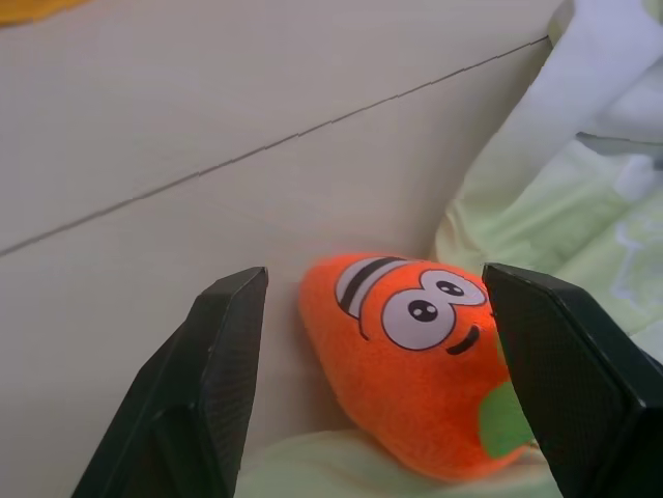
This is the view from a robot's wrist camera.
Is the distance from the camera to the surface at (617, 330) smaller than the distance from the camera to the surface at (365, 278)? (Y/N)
Y

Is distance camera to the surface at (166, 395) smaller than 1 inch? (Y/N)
N

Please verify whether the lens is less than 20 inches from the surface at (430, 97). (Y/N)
Y

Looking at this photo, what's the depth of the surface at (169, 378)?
Roughly 2.4 inches from the viewpoint.

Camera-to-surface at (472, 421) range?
Looks like 4.0 inches.

